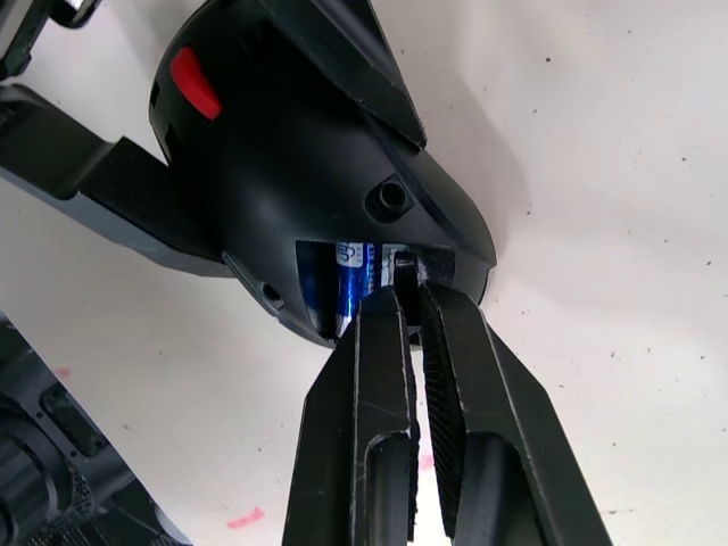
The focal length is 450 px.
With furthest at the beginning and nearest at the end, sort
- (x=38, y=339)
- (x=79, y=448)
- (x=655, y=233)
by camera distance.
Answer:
(x=79, y=448)
(x=38, y=339)
(x=655, y=233)

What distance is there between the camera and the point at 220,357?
0.507 ft

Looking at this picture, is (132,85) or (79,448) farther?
(79,448)

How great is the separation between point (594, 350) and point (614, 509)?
0.054m

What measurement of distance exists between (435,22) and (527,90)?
0.087 ft

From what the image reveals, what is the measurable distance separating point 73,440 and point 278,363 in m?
0.240

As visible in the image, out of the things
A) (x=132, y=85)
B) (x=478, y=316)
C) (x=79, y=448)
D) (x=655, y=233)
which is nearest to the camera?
(x=478, y=316)

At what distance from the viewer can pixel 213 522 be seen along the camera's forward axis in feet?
0.613

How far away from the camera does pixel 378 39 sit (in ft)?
0.282

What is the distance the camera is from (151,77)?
0.128 meters

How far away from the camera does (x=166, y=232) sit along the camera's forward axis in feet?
0.356

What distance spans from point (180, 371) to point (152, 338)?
15mm

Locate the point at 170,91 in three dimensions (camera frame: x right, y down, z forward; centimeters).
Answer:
(-4.6, -4.3, 10.8)

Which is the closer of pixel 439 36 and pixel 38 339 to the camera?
pixel 439 36

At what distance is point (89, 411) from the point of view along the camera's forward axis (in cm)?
18.2

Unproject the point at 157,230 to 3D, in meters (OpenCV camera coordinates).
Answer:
(-0.049, -0.009, 0.107)

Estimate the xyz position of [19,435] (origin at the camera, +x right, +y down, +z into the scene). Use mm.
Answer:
(-218, 106, 283)

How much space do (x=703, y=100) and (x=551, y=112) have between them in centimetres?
3.1

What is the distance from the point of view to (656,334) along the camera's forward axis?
114mm

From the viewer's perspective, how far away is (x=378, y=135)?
9.6cm

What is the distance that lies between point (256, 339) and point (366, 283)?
5.3 cm

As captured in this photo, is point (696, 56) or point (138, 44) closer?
point (696, 56)

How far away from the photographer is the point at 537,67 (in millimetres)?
101
